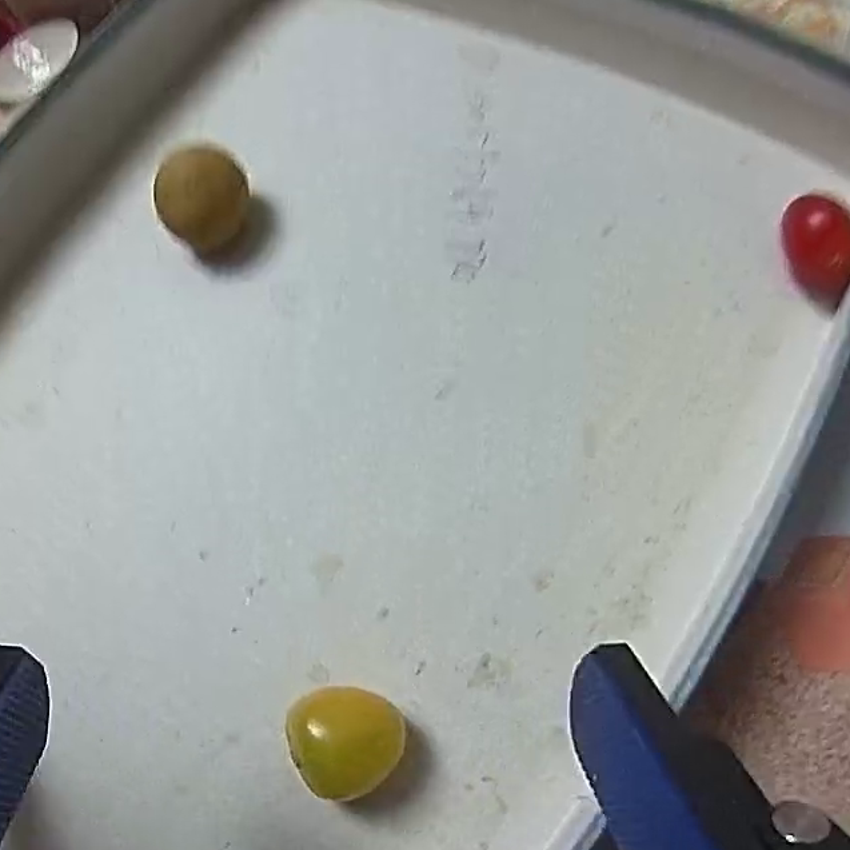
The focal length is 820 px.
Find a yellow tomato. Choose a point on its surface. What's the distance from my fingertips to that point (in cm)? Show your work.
Where the fingertips would meet: pixel (313, 670), depth ~ 12.9 cm
Yellow tomato: pixel (343, 741), depth ~ 14.1 cm
Ahead = object depth - fingertip depth = 14.1 - 12.9 = 1.2 cm
Right of the fingertips ~ 0.5 cm
Down from the fingertips ~ 1.7 cm
Total distance = sqrt(ahead**2 + right**2 + down**2) = sqrt(1.2**2 + 0.5**2 + 1.7**2) = 2.1 cm
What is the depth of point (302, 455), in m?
0.183
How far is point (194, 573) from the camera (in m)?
0.180
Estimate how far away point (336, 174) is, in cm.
20.9
